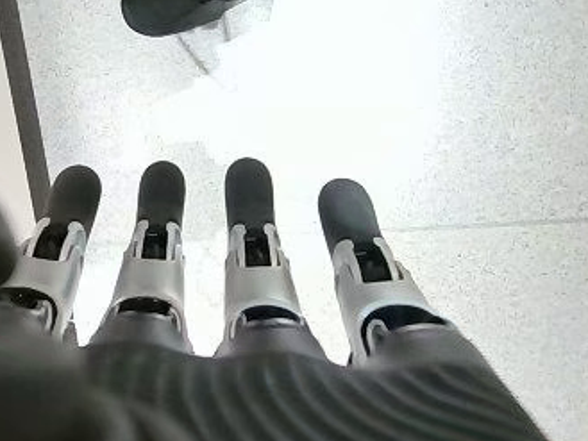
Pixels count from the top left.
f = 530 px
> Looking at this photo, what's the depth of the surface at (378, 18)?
Approximately 528 mm.
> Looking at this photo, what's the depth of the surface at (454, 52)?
Approximately 544 mm.
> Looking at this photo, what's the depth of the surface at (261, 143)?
Approximately 545 mm.
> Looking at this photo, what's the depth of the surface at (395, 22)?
Approximately 530 mm.
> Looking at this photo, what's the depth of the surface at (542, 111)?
Approximately 569 mm.
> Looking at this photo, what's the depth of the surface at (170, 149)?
Approximately 538 mm.
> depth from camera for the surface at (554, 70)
Approximately 558 mm.
